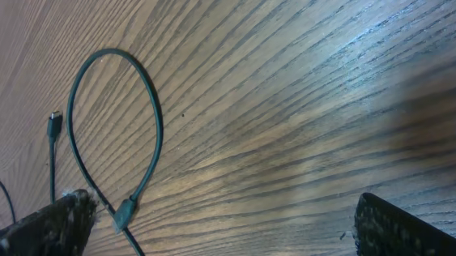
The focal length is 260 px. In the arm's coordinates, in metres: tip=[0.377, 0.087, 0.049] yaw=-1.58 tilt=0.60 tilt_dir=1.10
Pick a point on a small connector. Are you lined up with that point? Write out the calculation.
Small connector: at (56, 117)
Where the gripper would land if lowered straight down: (285, 156)
Offset right in the picture ≈ -0.256 m
Offset up in the picture ≈ -0.008 m, after correcting for the viewing angle (in raw pixels, the point is above the landing spot)
Picture right, in the arm's axes = (cos(yaw), sin(yaw)) = (cos(-1.58), sin(-1.58)) = (-0.009, -1.000)
Picture up, in the arm's axes = (-sin(yaw), cos(yaw)) = (1.000, -0.009)
Move = offset right * picture right + offset up * picture up = -0.256 * (-0.009, -1.000) + (-0.008) * (1.000, -0.009) = (-0.006, 0.256) m
New position = tip + move = (0.377, 0.087) + (-0.006, 0.256) = (0.371, 0.343) m
Distance to move = sqrt((-0.006)^2 + 0.256^2) = 0.256 m
Lined up (within 0.02 m)? 0.256 >= 0.02, so no
